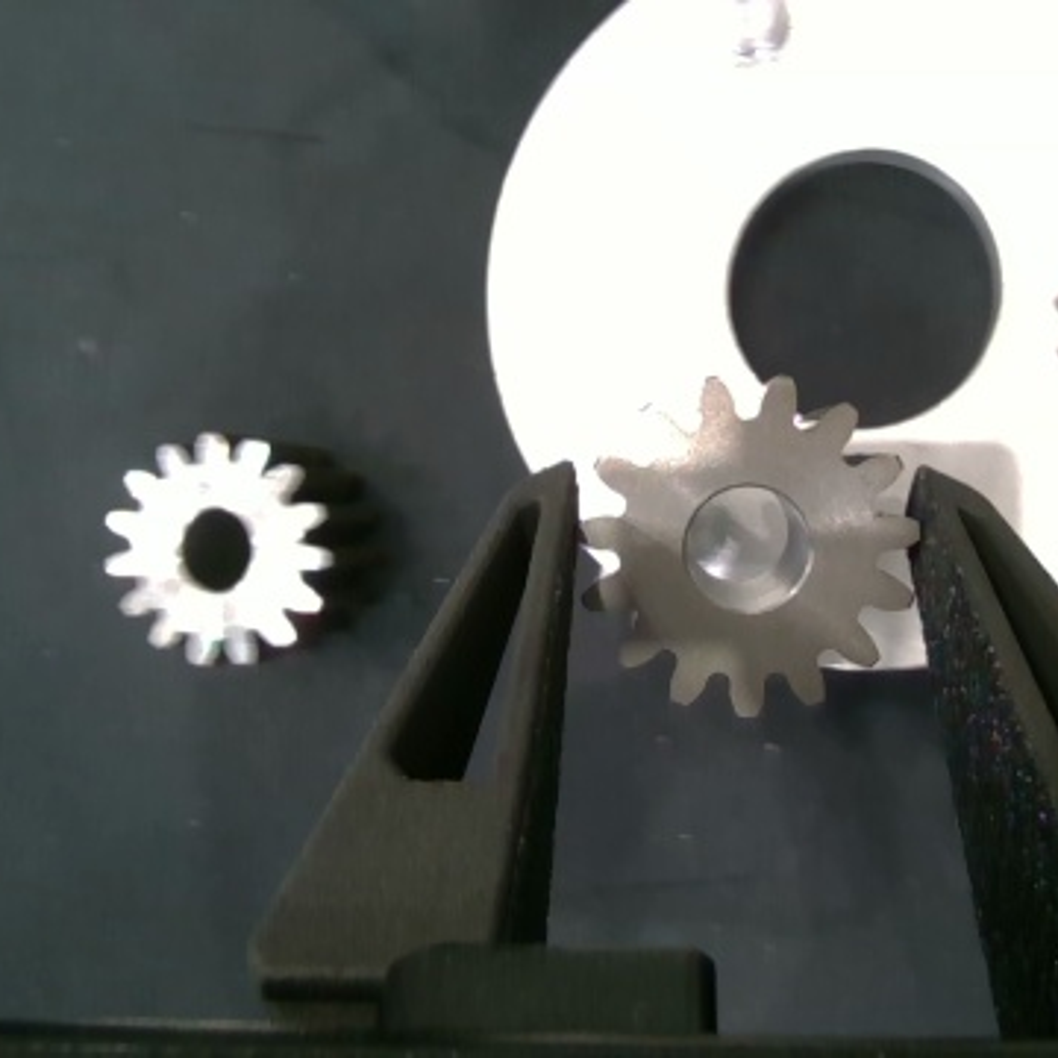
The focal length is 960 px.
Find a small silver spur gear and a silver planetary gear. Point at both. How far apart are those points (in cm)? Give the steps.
Small silver spur gear: pixel (221, 556), depth ~ 17.4 cm
Silver planetary gear: pixel (750, 539), depth ~ 12.1 cm
Gap across the image ~ 9.2 cm
Depth gap = 17.4 - 12.1 = 5.3 cm
Straight-line distance = sqrt(gap across the image**2 + depth gap**2) = sqrt(9.2**2 + 5.3**2) = 10.6 cm
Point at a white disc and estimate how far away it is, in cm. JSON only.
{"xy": [1044, 98], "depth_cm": 16.8}
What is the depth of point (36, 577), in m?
0.200
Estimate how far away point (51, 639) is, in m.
0.200
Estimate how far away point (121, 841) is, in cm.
19.9
